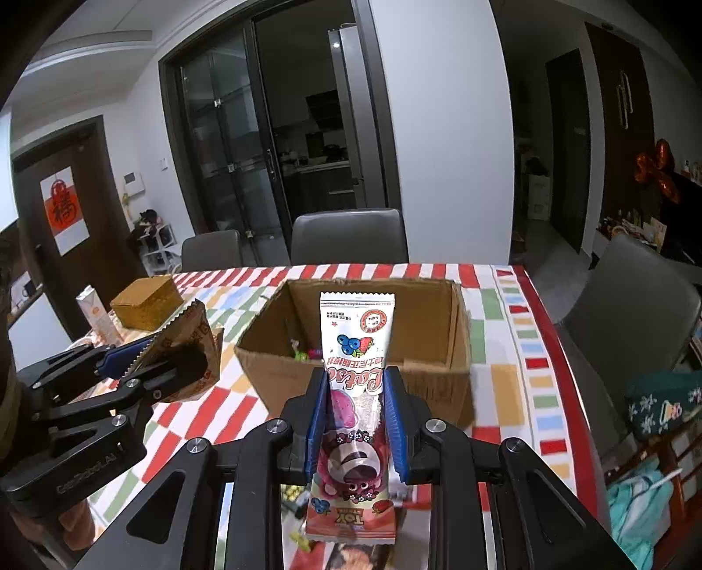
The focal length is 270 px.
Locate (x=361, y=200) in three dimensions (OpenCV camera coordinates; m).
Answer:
(0.040, -0.643, 1.631)

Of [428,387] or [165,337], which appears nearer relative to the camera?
[165,337]

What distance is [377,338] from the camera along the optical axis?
0.420ft

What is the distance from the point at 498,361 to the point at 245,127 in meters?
1.792

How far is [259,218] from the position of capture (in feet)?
5.717

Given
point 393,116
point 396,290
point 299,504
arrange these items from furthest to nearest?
1. point 393,116
2. point 396,290
3. point 299,504

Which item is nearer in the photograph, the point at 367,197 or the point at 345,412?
the point at 345,412

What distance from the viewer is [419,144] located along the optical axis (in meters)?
1.102

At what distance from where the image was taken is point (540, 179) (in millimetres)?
2435

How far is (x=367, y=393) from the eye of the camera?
11.4 cm

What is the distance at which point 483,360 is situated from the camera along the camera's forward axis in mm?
379

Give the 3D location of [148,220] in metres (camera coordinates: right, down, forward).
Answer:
(-1.685, -0.669, 1.664)

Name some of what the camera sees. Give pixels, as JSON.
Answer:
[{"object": "carton", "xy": [94, 316]}]

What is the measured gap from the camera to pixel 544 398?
29.4 centimetres

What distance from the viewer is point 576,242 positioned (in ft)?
6.596

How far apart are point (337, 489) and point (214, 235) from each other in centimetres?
101.1

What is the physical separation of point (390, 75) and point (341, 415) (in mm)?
1382

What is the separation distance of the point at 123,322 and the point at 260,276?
19.71 inches
